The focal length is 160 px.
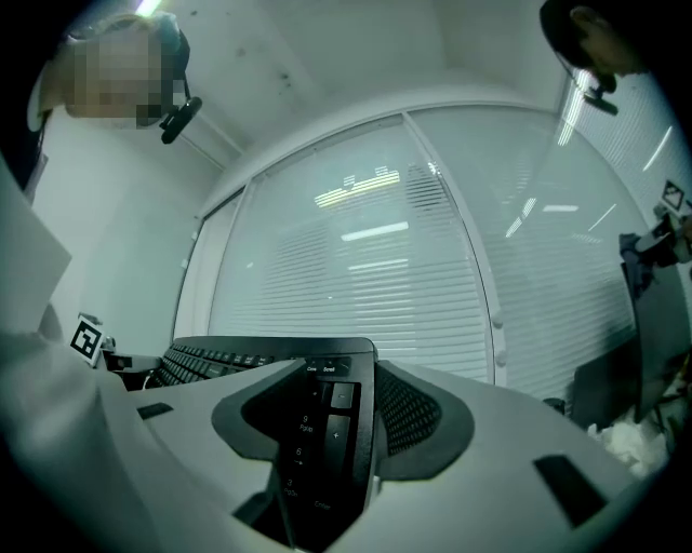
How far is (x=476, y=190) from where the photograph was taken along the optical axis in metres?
0.42

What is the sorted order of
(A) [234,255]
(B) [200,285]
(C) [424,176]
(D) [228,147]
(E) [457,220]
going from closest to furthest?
(E) [457,220] < (C) [424,176] < (A) [234,255] < (B) [200,285] < (D) [228,147]

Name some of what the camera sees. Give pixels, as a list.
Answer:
- keyboard (324, 426)

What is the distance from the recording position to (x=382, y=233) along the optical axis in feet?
1.71

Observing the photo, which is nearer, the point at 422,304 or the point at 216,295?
the point at 422,304

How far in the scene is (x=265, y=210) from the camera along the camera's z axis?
34.76 inches

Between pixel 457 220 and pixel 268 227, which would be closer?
pixel 457 220

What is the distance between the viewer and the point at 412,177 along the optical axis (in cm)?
54.7

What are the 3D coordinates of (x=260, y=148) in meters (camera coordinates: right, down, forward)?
(-0.941, -1.459, 1.398)

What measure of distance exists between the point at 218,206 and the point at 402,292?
1.94 m

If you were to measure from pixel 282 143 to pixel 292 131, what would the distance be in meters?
0.20

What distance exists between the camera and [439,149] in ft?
1.73

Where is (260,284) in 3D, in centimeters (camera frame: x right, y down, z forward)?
(-37.9, 1.8, 68.0)

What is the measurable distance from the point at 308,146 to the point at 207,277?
1236 mm

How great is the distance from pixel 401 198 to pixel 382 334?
468 millimetres

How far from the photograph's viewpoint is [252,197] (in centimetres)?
104.2

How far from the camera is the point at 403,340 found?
39.6cm

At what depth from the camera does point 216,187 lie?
1598 millimetres
